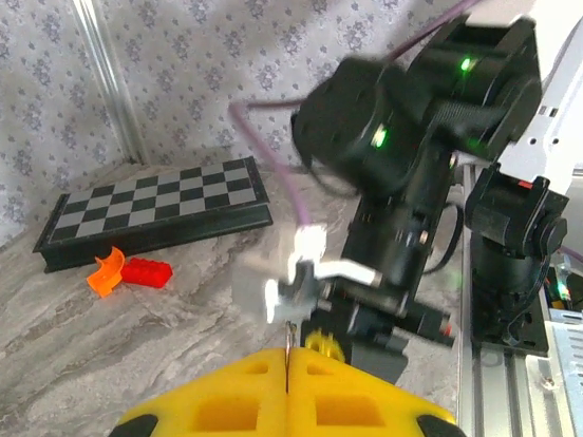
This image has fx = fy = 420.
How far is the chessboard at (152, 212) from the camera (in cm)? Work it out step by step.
Real size ≈ 35.4 cm
Endpoints: (40, 236), (265, 189)
Size in the image = sqrt((265 - 40)^2 + (236 - 189)^2) = 230 px
Distance from the camera = focal length * real size / size in the image = 420 * 35.4 / 230 = 64.6 cm
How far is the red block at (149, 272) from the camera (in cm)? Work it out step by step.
Real size ≈ 7.1 cm
Endpoints: (122, 269), (170, 276)
Size in the image = sqrt((170 - 122)^2 + (276 - 269)^2) = 49 px
Distance from the camera = focal length * real size / size in the image = 420 * 7.1 / 49 = 60.9 cm
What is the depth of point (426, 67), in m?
0.285
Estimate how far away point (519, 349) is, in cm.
40.9
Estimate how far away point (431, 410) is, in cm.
6.5
